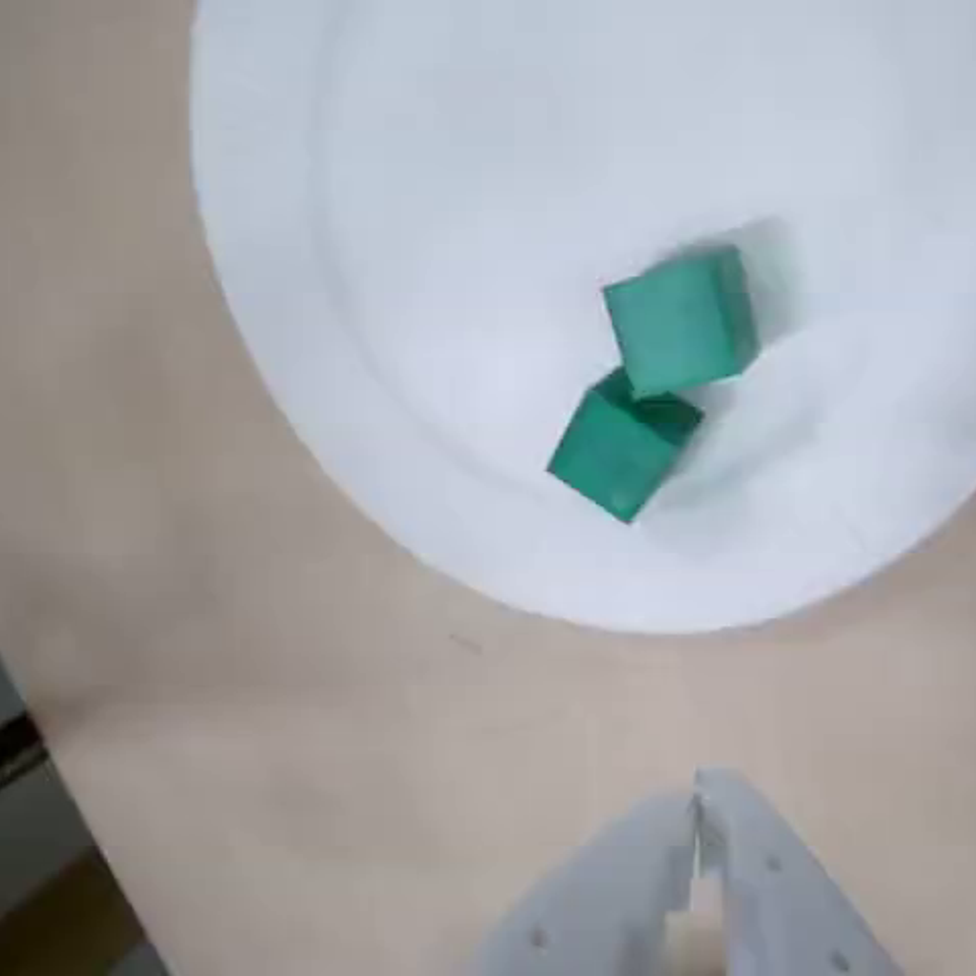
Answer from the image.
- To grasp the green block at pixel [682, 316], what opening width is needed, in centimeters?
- Looks like 2.7 cm.
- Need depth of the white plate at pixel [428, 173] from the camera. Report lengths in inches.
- The depth is 6.3 in.
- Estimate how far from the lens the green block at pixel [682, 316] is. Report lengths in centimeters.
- Its depth is about 13.4 cm.
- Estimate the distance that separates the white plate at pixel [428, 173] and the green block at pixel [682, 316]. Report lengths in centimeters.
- Close to 7.0 cm.
